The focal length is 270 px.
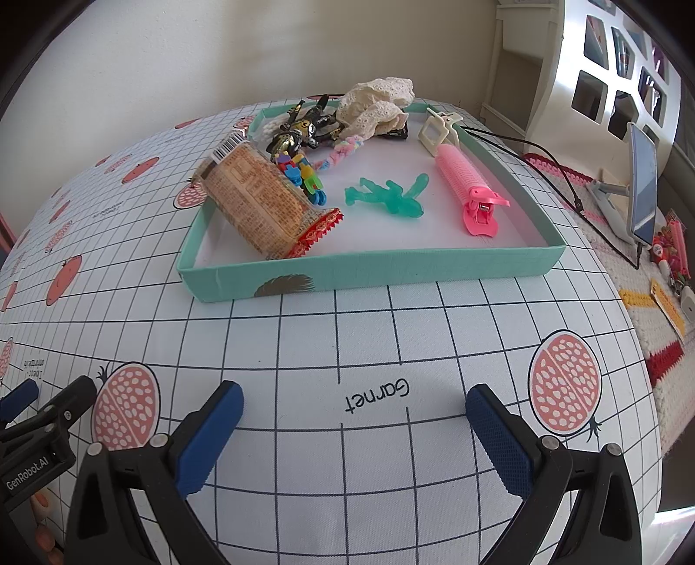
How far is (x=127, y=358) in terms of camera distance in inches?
4.68

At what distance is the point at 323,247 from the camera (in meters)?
0.161

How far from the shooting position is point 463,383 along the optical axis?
11.7cm

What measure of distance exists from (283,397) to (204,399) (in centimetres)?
4.2

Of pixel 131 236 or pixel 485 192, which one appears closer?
pixel 485 192

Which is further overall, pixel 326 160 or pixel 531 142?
pixel 531 142

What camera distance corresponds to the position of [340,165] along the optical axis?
0.218 metres

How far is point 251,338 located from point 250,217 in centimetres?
6.3

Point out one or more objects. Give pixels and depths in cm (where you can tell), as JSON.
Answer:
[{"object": "black cable", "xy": [560, 174]}, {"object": "cream clip", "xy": [437, 131], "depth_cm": 22.4}, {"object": "cracker packet", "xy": [261, 204], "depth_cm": 12.8}, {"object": "pink hair clip", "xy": [467, 187], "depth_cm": 16.6}, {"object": "colourful block toy", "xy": [302, 172], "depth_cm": 16.0}, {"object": "teal tray", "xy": [382, 270], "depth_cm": 13.4}]

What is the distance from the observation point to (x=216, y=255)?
158 millimetres

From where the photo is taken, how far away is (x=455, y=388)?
116 millimetres

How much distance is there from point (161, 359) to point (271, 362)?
0.069 metres

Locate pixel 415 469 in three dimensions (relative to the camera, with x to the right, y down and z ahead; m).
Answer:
(0.027, 0.069, 0.096)

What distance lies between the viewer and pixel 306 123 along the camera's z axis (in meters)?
0.204

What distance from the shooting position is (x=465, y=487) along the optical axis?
0.090 meters

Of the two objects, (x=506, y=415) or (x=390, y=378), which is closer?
(x=506, y=415)

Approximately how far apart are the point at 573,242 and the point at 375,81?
0.246m

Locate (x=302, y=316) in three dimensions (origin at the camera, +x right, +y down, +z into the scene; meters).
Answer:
(-0.026, 0.005, 0.137)
